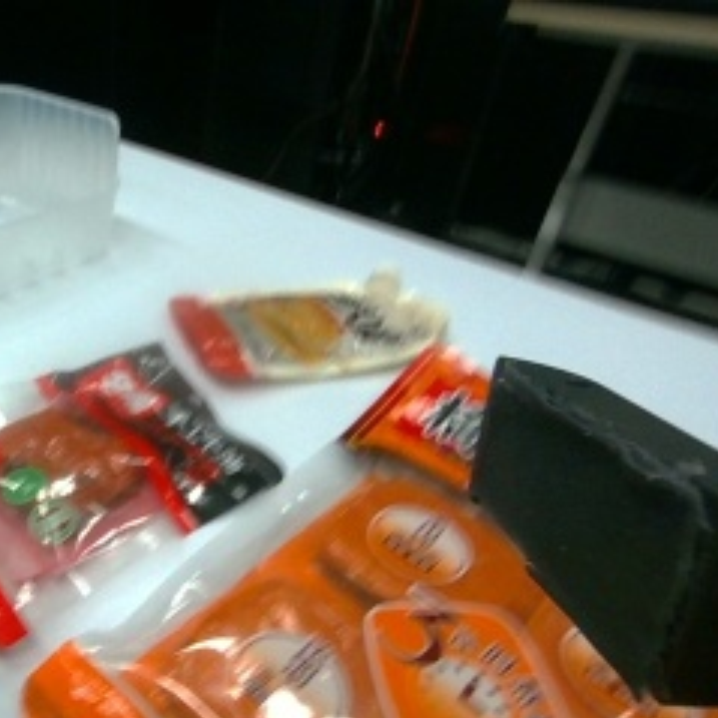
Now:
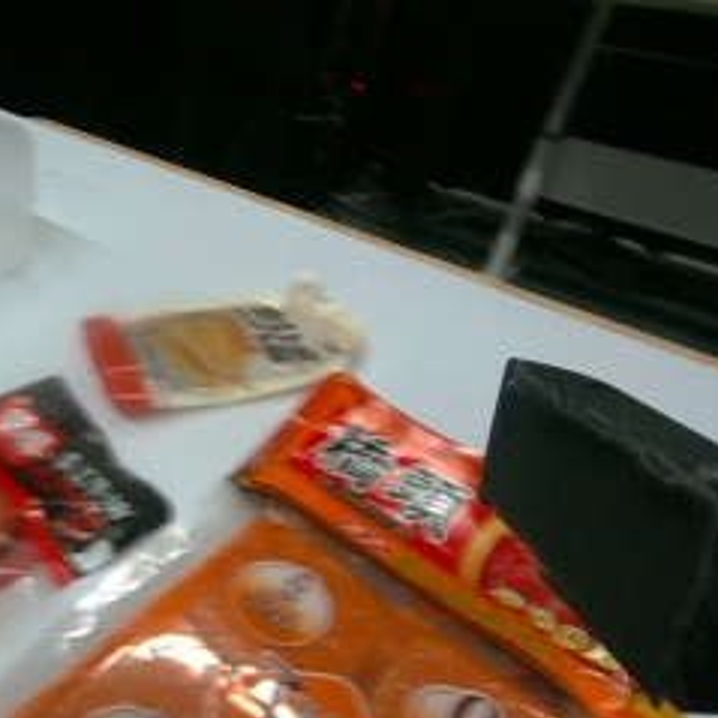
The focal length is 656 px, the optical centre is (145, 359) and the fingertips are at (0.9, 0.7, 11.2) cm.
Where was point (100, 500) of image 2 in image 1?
[214, 454]
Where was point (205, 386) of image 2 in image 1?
[300, 360]
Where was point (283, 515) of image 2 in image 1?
[401, 470]
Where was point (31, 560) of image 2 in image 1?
[156, 504]
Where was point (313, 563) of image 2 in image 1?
[442, 510]
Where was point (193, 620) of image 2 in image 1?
[331, 559]
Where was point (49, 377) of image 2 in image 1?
[150, 343]
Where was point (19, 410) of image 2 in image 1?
[124, 372]
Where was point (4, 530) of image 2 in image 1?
[128, 475]
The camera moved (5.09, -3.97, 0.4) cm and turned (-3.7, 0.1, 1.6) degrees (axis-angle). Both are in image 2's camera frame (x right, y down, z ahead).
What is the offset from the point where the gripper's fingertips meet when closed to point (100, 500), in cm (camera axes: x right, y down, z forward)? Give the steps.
In image 1: (214, 454)
Lens distortion: small
Without the rotation = (214, 454) rotated by (3.7, -0.1, -1.6) degrees = (214, 409)
Parallax in x = 214 − 100 = 114 px
Pixels from centre = 214 − 145 = 69 px
Depth = (focal length × move right − pixels from centre × move ahead) / parallax = (656 × 5.09 − 69 × 0.4) / 114 = (3339.04 − 27.6) / 114 = 3311.44 / 114 = 29.0 cm
Right of the camera = (x − centre x) × depth / focal length = (100 − 145) × 29.0 / 656 = -2.0 cm
Down from the camera = (y − centre y) × depth / focal length = (500 − 359) × 29.0 / 656 = 6.2 cm
Offset = (right, down, depth) − fingertips = (-2.0, 6.2, 29.0) − (0.9, 0.7, 11.2) = (-2.9, 5.5, 17.8) cm
Between the fingers? no
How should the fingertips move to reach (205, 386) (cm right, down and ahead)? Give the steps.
In image 1: (300, 360)
Lens distortion: small
Without the rotation = (300, 360) rotated by (3.7, -0.1, -1.6) degrees = (299, 313)
Parallax in x = 299 − 205 = 94 px
Pixels from centre = 299 − 145 = 154 px
Depth = (focal length × move right − pixels from centre × move ahead) / parallax = (656 × 5.09 − 154 × 0.4) / 94 = (3339.04 − 61.6) / 94 = 3277.44 / 94 = 34.9 cm
Right of the camera = (x − centre x) × depth / focal length = (205 − 145) × 34.9 / 656 = 3.2 cm
Down from the camera = (y − centre y) × depth / focal length = (386 − 359) × 34.9 / 656 = 1.4 cm
Offset = (right, down, depth) − fingertips = (3.2, 1.4, 34.9) − (0.9, 0.7, 11.2) = (2.3, 0.7, 23.7) cm
Between the fingers? no
